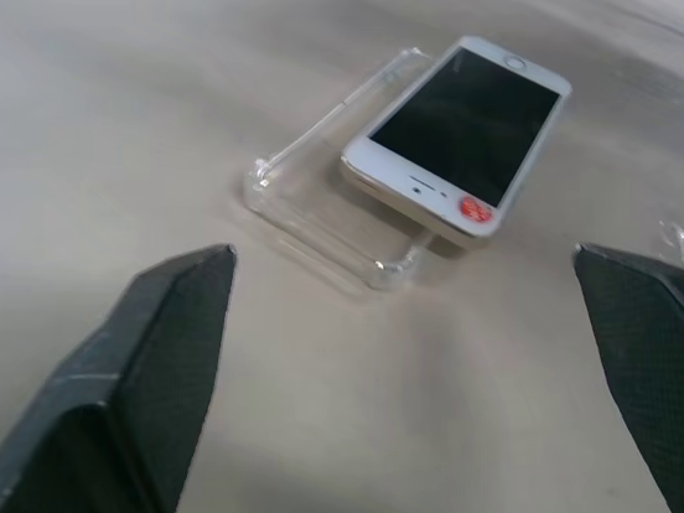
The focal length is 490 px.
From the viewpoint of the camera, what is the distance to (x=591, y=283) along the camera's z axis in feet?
0.300

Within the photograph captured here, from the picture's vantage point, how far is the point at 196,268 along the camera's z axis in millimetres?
79

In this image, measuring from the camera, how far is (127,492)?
63 millimetres

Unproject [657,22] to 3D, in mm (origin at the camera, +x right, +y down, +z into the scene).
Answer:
(223, -165, 327)

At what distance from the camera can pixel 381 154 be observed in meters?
0.164

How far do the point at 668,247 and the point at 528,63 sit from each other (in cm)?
10.9

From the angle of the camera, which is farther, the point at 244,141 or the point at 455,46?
the point at 455,46

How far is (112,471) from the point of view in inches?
2.35

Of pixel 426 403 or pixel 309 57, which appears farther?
pixel 309 57

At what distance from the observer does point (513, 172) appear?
6.83 inches

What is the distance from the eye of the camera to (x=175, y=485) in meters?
0.072

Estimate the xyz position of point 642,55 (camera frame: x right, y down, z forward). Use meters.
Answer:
(0.186, -0.125, 0.288)

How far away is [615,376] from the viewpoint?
8.4 centimetres

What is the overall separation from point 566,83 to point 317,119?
0.417 ft

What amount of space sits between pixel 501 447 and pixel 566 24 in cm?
27.7

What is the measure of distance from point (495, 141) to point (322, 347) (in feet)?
0.357
